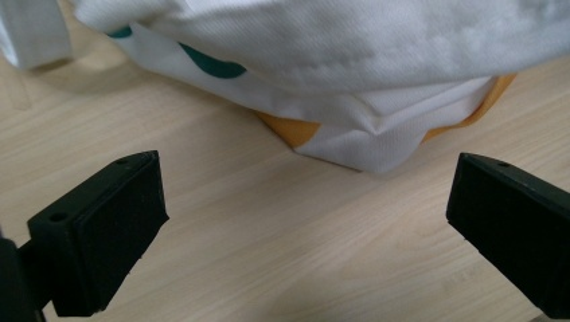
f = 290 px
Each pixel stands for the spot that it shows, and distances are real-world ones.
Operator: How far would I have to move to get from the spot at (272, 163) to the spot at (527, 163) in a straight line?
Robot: about 6.1 in
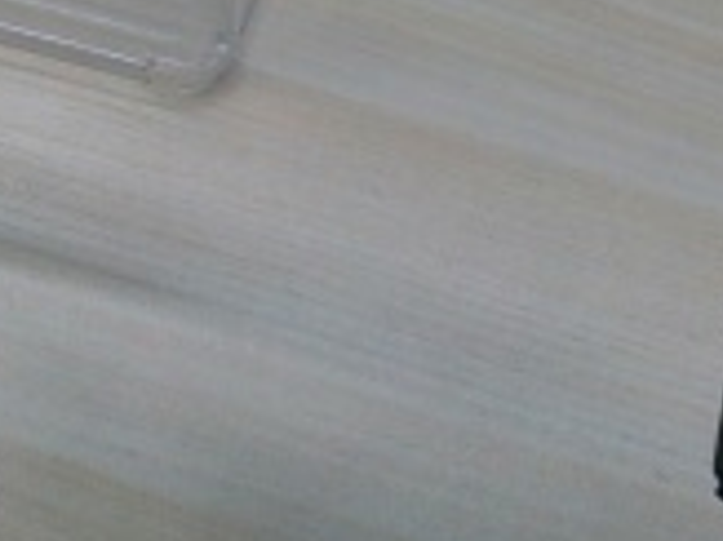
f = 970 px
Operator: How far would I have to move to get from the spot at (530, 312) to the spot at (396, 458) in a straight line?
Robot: about 1.4 in
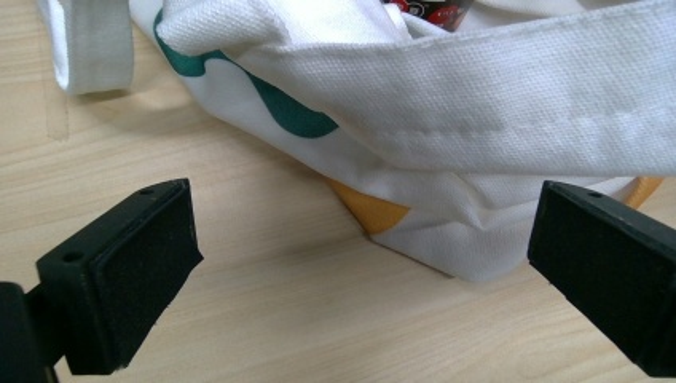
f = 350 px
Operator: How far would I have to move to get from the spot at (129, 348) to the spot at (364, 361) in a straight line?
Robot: about 4.1 in
